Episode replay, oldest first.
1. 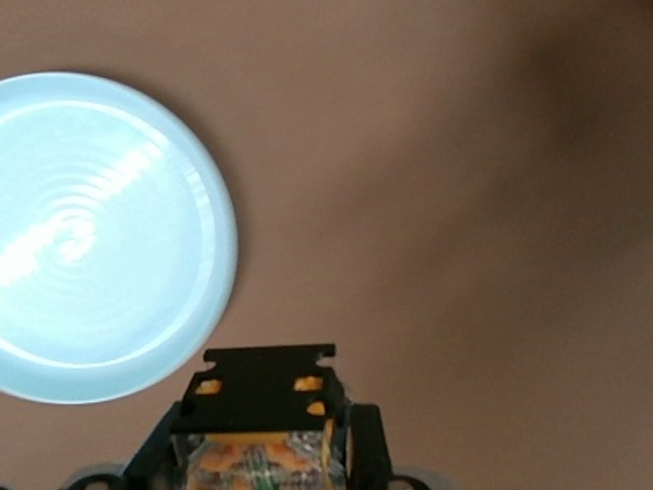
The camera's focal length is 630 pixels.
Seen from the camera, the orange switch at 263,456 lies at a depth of 4.9 in.
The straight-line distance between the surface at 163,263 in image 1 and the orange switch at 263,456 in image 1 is 9.6 in.
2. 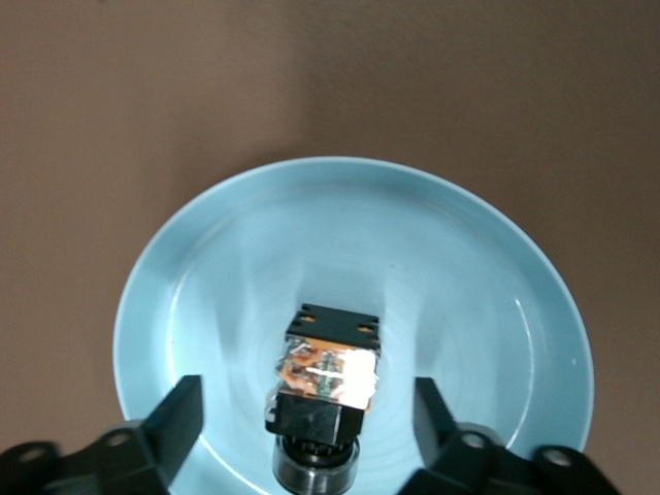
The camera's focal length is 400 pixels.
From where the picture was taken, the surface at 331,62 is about 5.6 in away.
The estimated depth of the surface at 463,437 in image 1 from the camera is 15.7 in.
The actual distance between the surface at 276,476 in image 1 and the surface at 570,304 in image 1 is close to 12.1 in.
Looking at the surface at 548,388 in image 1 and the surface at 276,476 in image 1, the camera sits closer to the surface at 276,476 in image 1.
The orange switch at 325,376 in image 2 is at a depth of 5.5 in.
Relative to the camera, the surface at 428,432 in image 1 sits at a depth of 15.6 in.
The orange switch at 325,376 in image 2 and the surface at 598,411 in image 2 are 4.5 in apart.
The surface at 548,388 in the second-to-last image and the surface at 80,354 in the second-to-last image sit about 11.2 in from each other.
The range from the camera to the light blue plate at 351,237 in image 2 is 5.8 in.
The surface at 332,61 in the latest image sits 5.6 in from the camera.
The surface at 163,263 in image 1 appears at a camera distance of 13.9 in.
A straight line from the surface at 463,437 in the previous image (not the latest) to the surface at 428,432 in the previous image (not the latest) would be 0.9 in long.
